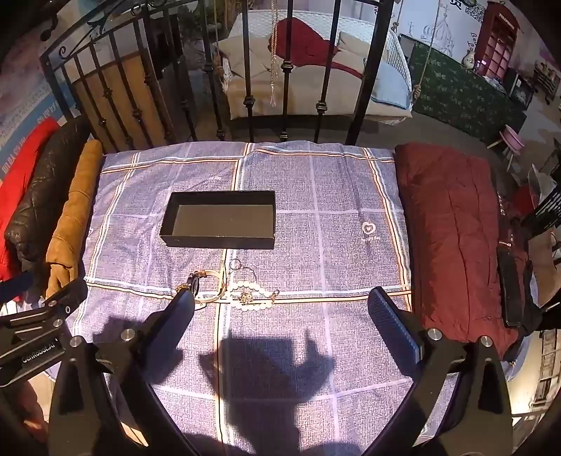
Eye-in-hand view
Depth check: which is nearer the camera, the spot at pixel x=344, y=164 or the spot at pixel x=397, y=62?
the spot at pixel x=344, y=164
Give me the range from the camera to the spot at pixel x=264, y=328.
12 in
Say the depth of the spot at pixel x=228, y=319.
12 in
Depth of the spot at pixel x=183, y=249 from the viewer?
14 in
